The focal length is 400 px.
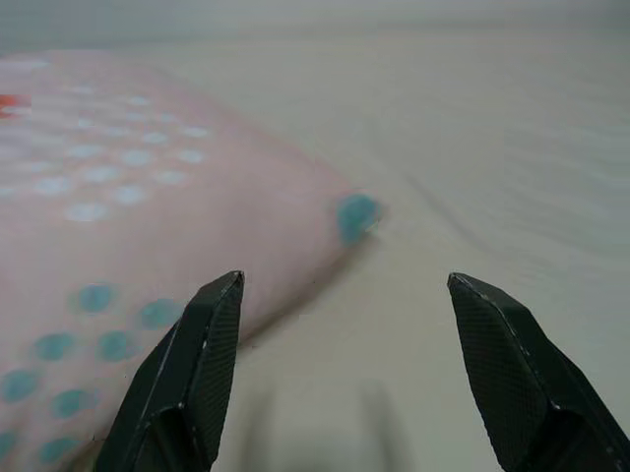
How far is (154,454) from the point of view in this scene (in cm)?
6.4

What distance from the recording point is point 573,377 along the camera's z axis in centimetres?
7.1

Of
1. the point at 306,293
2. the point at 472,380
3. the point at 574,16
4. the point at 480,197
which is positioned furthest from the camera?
the point at 574,16

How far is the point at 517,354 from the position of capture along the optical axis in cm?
7.6

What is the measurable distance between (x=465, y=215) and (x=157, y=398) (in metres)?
0.338

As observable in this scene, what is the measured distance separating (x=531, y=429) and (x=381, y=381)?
17.7 centimetres

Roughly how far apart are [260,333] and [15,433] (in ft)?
0.402

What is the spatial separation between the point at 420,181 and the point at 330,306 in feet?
0.620

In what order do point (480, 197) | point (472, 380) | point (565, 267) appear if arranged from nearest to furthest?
point (472, 380) → point (565, 267) → point (480, 197)

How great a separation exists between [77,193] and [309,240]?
137 millimetres

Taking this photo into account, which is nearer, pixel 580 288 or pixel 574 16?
pixel 580 288

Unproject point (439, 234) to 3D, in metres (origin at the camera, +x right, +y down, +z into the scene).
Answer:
(0.106, 0.002, 0.338)

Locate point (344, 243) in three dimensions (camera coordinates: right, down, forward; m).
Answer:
(0.022, 0.008, 0.288)

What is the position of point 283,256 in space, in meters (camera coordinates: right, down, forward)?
(-0.019, 0.015, 0.256)

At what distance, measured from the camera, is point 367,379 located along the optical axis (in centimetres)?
24.0

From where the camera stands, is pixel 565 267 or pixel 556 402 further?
pixel 565 267

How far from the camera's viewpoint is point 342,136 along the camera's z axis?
458 millimetres

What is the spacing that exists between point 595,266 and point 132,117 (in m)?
0.368

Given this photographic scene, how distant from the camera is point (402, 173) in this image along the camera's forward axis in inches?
15.95

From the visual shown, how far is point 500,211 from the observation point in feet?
1.206

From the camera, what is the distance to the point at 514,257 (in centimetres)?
32.5

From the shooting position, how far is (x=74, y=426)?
17.8 centimetres

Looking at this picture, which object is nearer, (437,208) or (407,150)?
(437,208)
